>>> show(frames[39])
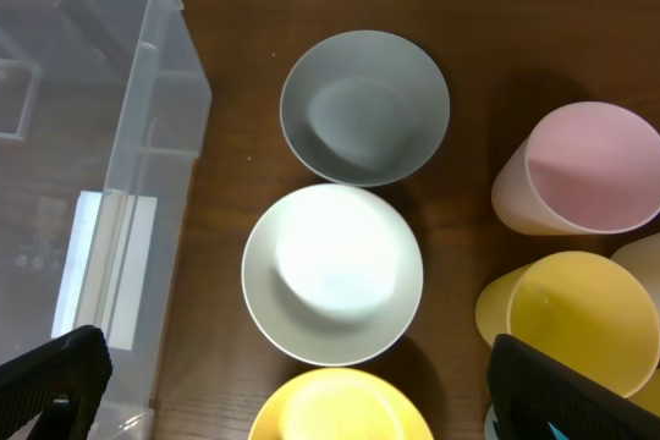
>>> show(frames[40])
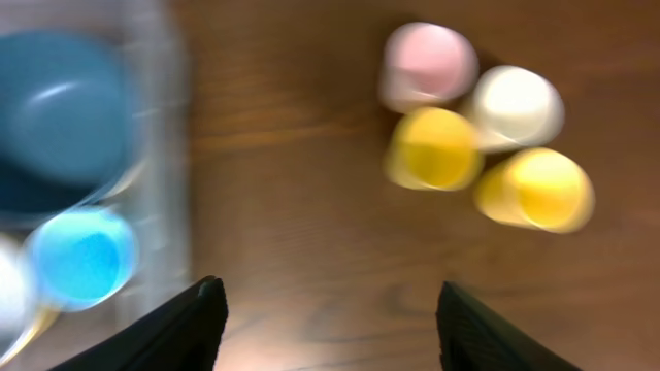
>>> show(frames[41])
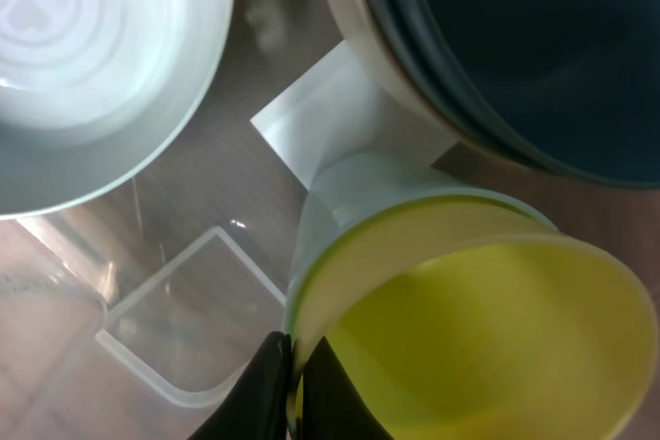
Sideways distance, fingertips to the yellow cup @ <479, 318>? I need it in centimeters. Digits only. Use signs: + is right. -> 6.7
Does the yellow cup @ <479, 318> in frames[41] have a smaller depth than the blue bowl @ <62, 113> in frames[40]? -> yep
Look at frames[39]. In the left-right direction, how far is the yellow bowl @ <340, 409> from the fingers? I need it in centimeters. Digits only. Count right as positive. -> 3.4
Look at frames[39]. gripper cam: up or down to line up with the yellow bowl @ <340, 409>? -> down
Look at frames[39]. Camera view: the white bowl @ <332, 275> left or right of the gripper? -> right
